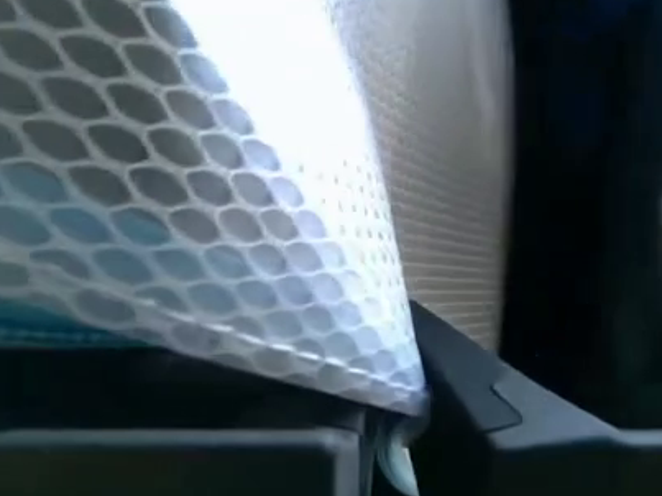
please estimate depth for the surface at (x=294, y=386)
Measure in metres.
0.068
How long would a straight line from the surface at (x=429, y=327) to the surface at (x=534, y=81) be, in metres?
0.156
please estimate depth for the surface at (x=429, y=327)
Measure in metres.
0.088
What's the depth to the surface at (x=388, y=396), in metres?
0.071
